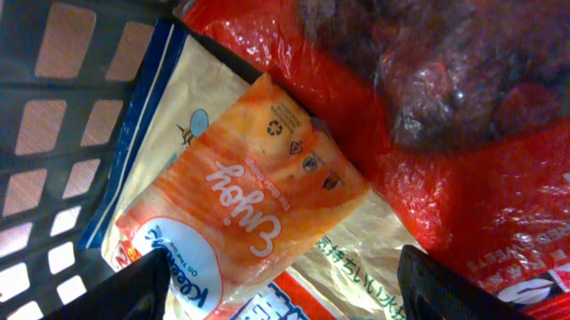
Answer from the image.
At what distance from the camera does pixel (220, 259) appear? -> Approx. 92 millimetres.
Compare the depth of pixel (115, 289) and pixel (71, 83); which is closer to the camera? -> Pixel (115, 289).
What's the z-distance of pixel (347, 284) from the camera? -> Approx. 112 millimetres.
Camera distance of pixel (407, 236)? -> Approx. 103 millimetres.
I need to know: is pixel (167, 147) over 180 millimetres from the camera? Yes or no? -> No.
Please tell me the depth of pixel (232, 98) as seen from the camera. -> Approx. 109 millimetres.
